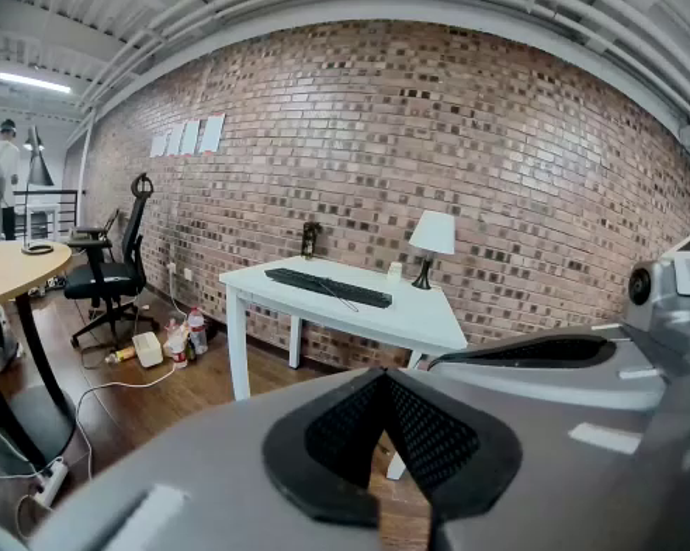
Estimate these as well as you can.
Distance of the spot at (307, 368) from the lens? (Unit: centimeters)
143.4
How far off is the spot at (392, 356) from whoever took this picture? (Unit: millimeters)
1229
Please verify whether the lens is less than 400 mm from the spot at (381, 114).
No.
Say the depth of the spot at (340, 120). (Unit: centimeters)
106.9
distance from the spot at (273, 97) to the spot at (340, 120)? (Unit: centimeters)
56.7
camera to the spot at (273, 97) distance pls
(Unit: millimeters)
1169
